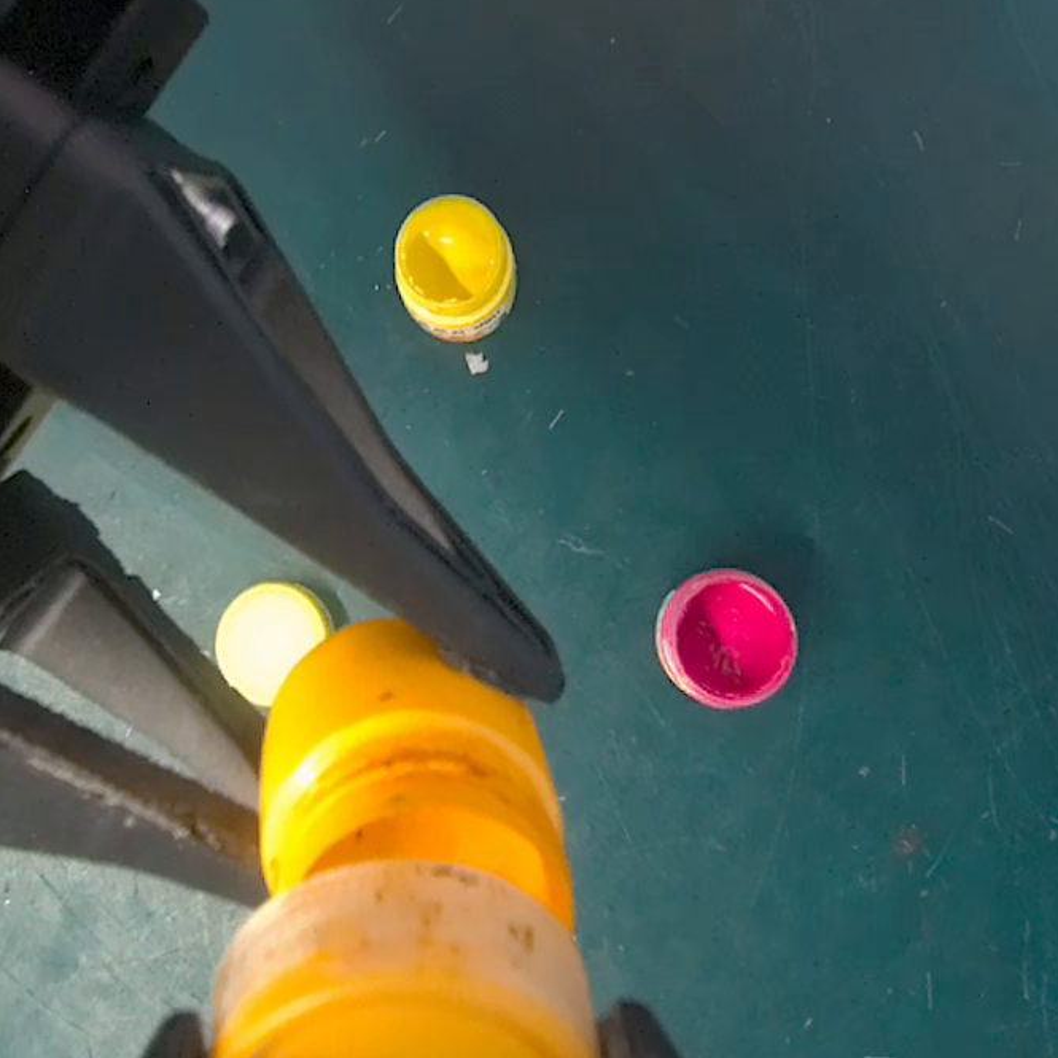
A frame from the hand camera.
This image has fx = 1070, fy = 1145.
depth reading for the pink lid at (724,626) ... 11 inches
